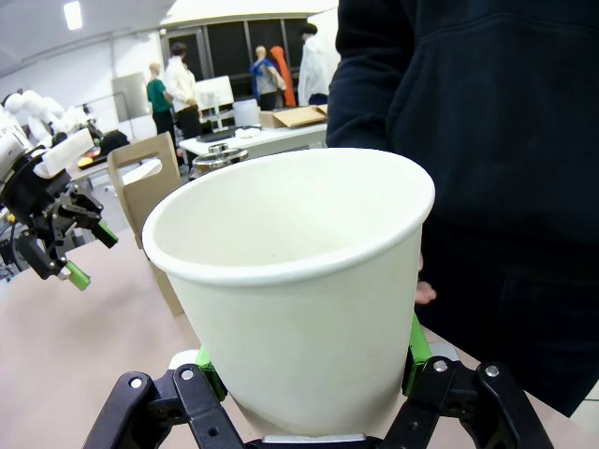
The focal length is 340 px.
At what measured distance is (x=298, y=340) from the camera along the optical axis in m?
0.077

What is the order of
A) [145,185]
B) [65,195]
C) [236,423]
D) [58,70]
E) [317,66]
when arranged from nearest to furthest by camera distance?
[236,423] < [65,195] < [145,185] < [317,66] < [58,70]

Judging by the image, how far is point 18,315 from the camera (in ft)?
1.526

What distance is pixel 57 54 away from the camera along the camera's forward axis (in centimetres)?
430.4

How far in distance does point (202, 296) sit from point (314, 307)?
0.026m

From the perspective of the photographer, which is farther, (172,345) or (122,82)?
(122,82)

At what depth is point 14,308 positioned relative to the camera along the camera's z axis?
48.6cm

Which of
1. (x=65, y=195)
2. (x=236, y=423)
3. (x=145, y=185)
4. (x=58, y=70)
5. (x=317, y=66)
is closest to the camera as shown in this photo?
(x=236, y=423)

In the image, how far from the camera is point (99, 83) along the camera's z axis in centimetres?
499.7

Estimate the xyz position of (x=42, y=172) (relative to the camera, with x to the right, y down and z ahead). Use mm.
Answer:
(-281, -65, 293)

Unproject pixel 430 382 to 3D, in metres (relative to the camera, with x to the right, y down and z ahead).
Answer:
(0.041, 0.047, 0.095)

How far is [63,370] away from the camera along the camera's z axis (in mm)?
345

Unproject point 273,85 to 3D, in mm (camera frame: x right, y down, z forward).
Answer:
(-442, -2483, 5402)

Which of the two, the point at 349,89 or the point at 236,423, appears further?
the point at 349,89

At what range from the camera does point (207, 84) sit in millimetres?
4539

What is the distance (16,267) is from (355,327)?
92.30 inches

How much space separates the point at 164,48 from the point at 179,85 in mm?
2730

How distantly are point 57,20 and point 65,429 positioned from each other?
5.011 meters

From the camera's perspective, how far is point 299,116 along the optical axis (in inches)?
67.04

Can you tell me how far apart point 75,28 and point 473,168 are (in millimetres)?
5699

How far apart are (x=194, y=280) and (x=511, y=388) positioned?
9.6 centimetres

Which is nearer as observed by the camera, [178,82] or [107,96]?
[178,82]

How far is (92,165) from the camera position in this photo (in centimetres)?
174.0
